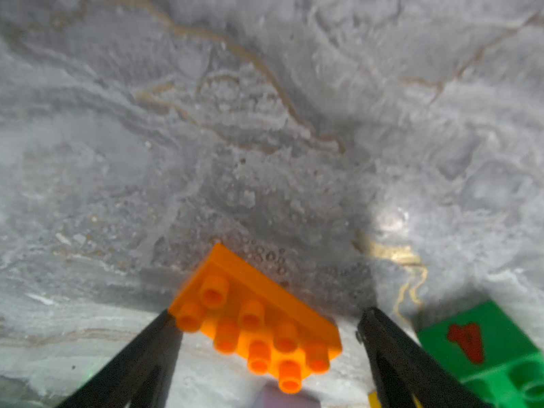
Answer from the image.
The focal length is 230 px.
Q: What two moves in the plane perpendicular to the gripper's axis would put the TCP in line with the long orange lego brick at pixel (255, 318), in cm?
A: left: 0.6 centimeters, then up: 1.5 centimeters
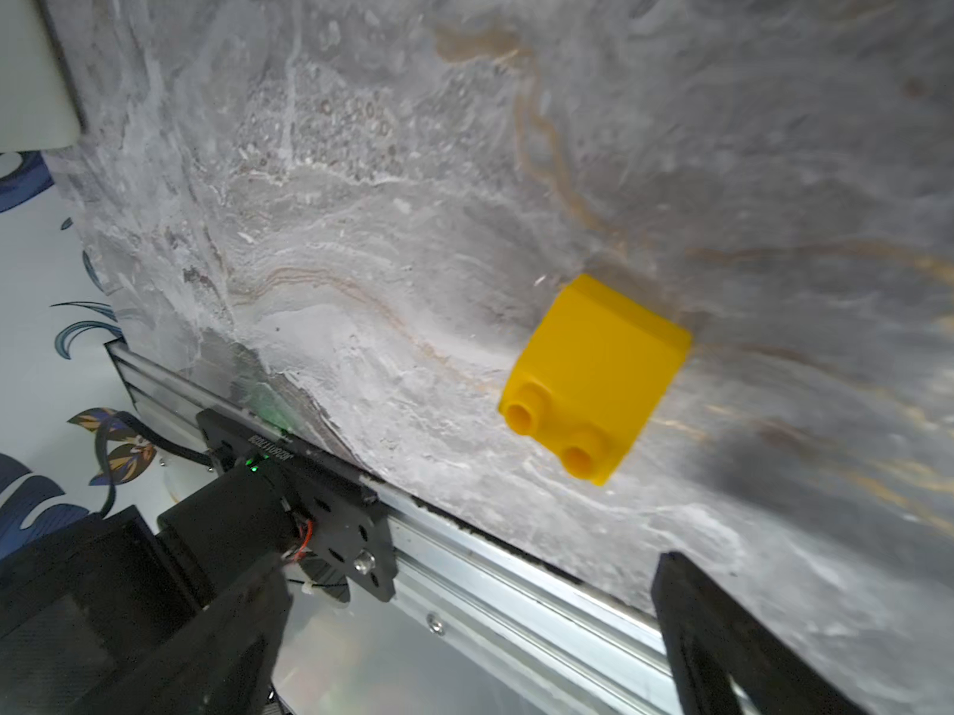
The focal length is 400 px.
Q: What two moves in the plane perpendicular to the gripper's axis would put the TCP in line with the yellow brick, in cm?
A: right: 2.6 centimeters, then up: 4.2 centimeters
